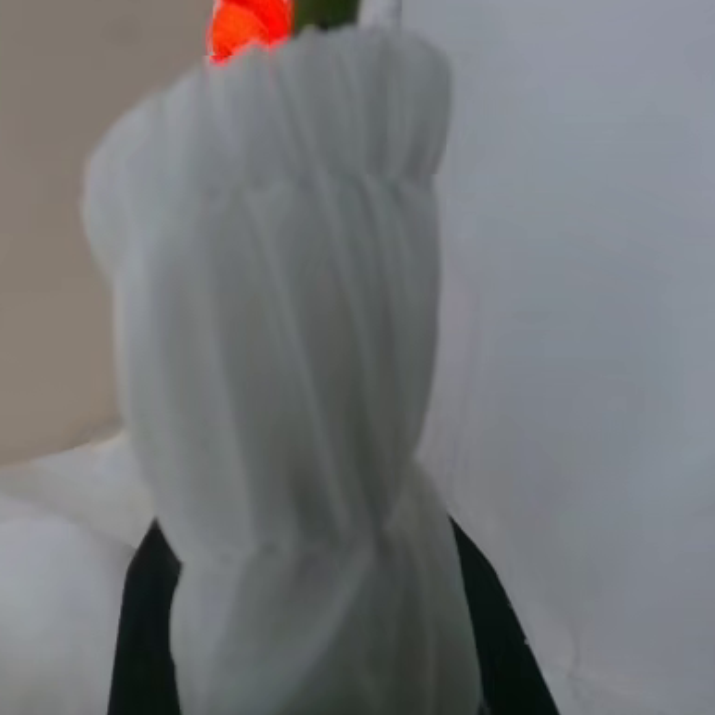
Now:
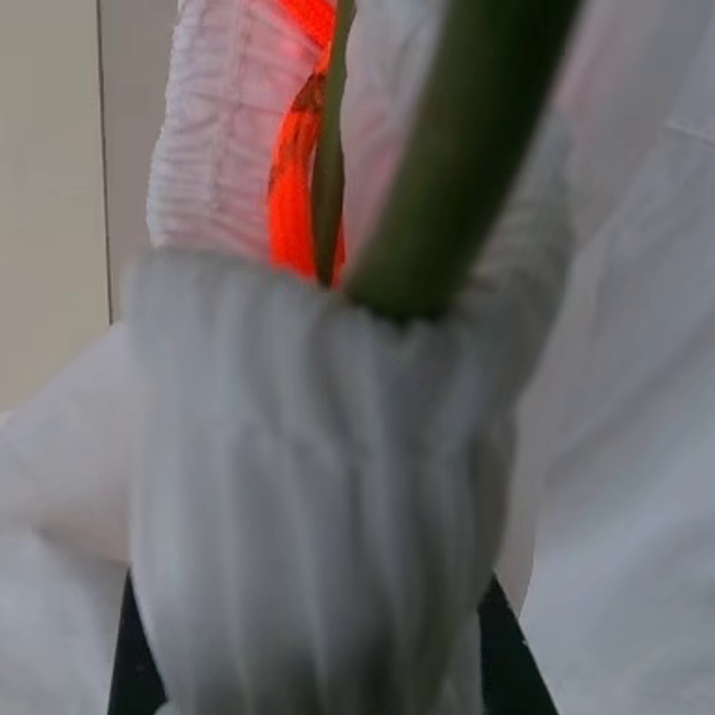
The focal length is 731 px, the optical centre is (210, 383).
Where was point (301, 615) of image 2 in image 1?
moved
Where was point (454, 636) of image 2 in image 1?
on the gripper
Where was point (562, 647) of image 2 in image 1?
out of view
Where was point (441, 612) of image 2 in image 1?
on the gripper
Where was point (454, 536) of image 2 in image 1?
on the gripper
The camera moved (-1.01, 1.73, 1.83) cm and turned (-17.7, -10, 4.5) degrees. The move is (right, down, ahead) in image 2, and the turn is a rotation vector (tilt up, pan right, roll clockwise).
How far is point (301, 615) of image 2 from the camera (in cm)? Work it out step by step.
Match in image 1: it moved, so can't triangulate
Depth by eye ≈ 6.2 cm
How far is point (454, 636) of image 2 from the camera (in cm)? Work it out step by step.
Match in image 1: it moves with the camera, so can't triangulate
Depth by eye ≈ 6.6 cm
